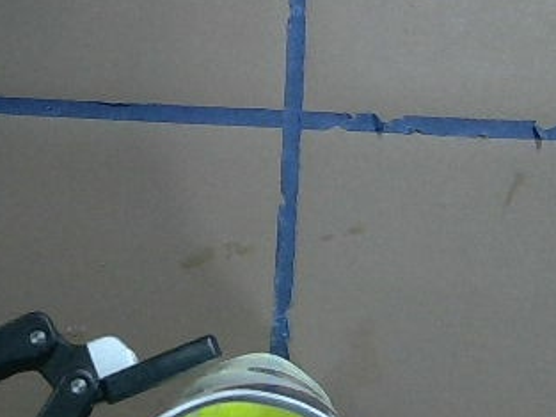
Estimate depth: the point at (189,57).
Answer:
around 44.7cm
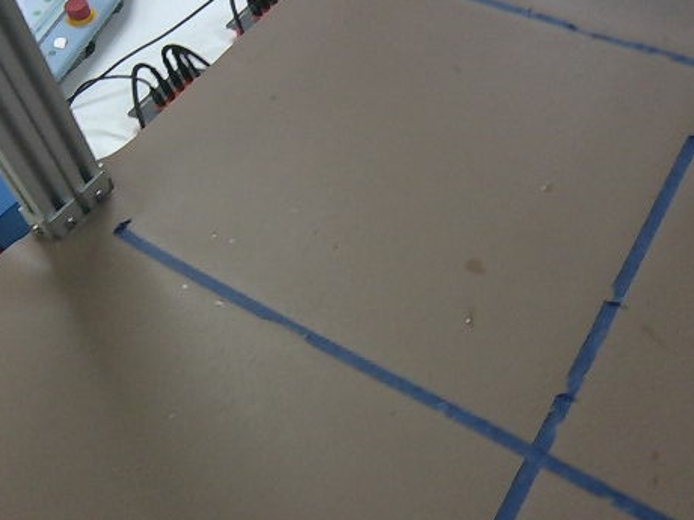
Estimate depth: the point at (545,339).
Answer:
around 46.6cm
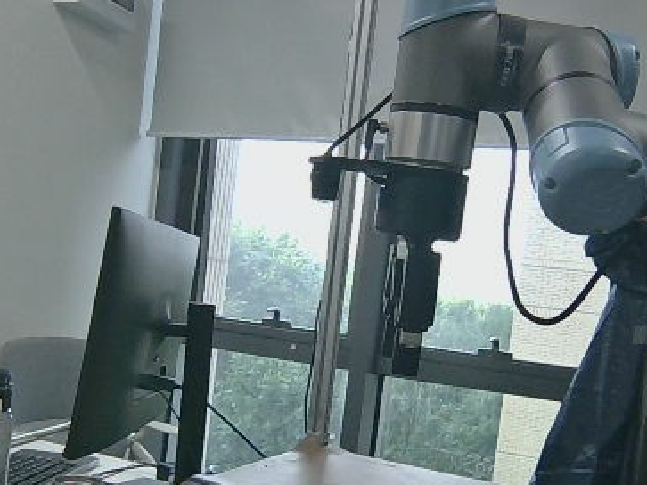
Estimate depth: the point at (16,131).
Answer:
around 244.2cm
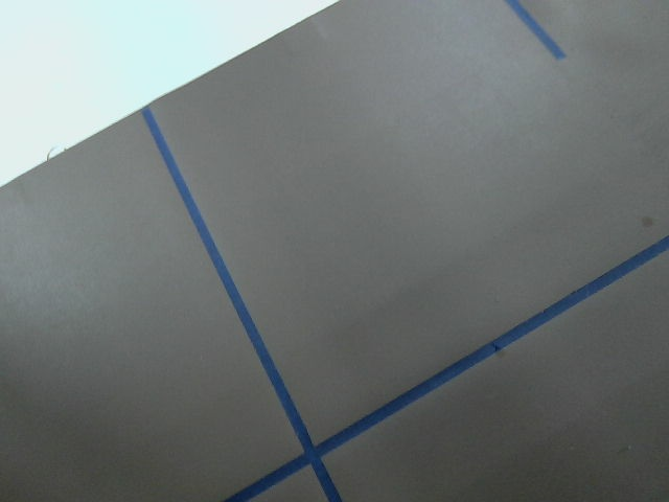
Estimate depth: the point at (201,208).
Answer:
around 48.8cm
